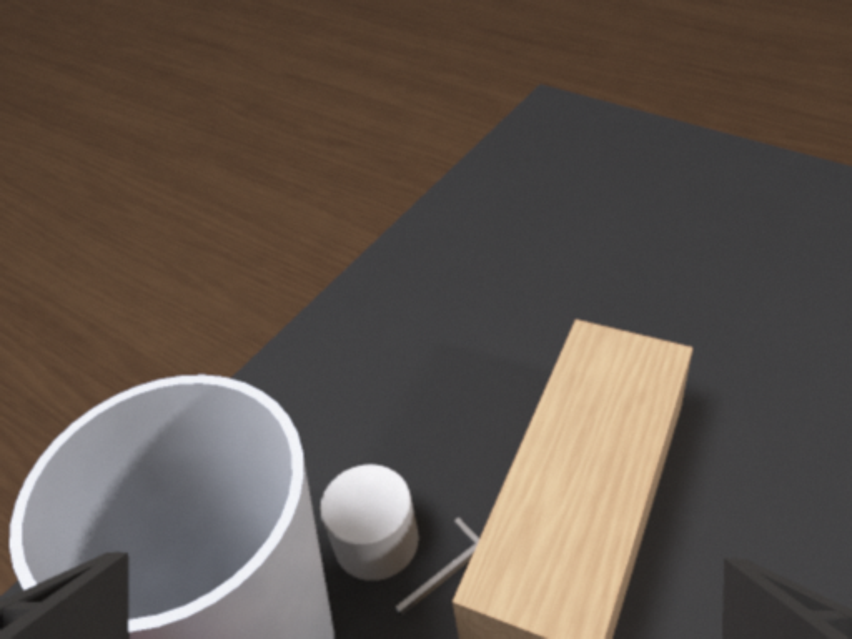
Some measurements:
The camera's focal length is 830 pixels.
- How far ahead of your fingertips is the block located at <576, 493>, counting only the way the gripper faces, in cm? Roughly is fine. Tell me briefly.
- About 16 centimetres.
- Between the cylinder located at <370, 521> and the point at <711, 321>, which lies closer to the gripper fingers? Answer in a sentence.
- My pick is the cylinder located at <370, 521>.
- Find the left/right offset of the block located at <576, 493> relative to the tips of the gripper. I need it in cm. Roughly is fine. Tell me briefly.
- Just about 5 centimetres to the right.
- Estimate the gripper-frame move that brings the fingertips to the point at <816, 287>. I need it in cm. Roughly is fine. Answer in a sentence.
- 19 centimetres to the right, 5 centimetres up and 28 centimetres forward to get there.
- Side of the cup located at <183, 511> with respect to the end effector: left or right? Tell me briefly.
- Left, judging by the image.
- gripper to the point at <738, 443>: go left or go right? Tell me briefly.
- Hmm, right.
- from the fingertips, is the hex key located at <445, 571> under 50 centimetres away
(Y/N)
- Y
